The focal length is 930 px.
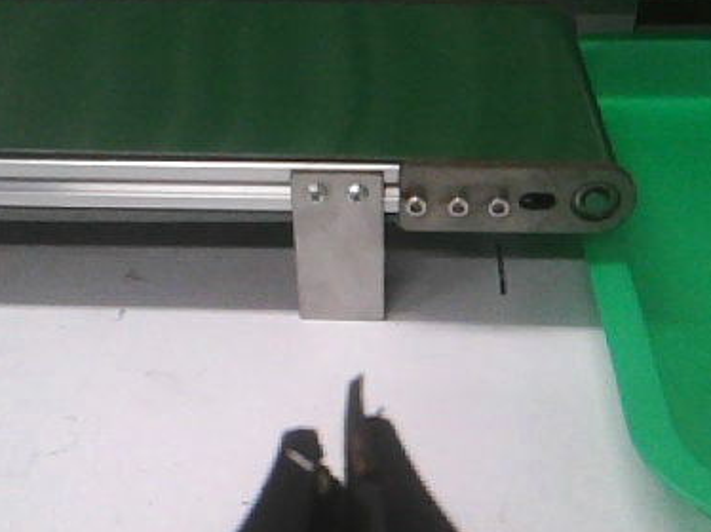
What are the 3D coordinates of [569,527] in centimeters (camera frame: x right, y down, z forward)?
(6.5, 8.0, 29.4)

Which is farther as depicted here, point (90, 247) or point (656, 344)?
point (90, 247)

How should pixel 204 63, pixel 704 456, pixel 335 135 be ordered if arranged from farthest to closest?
1. pixel 204 63
2. pixel 335 135
3. pixel 704 456

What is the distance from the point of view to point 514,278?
1.279 ft

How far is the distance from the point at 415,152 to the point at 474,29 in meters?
0.114

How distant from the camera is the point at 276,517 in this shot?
0.294ft

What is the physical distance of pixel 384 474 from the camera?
0.098m

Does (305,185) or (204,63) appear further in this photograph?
(204,63)

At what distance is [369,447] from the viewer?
106mm

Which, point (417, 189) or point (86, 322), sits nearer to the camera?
point (417, 189)

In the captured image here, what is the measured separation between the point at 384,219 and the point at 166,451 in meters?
0.114

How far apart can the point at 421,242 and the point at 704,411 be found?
0.442 feet

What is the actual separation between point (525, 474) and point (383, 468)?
8.76 inches

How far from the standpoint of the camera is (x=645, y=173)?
456mm

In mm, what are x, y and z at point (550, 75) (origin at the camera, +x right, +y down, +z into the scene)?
(79, -78, 384)

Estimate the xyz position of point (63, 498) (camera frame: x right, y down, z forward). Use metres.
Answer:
(-0.095, 0.075, 0.304)

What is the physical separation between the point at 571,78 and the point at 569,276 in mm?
81

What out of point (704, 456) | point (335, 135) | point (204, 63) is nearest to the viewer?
point (704, 456)

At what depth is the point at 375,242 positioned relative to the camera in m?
0.346

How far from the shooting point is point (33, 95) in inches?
14.72

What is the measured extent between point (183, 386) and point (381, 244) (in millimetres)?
90

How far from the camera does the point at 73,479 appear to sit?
31.0 cm

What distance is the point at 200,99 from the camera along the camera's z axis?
1.211 feet
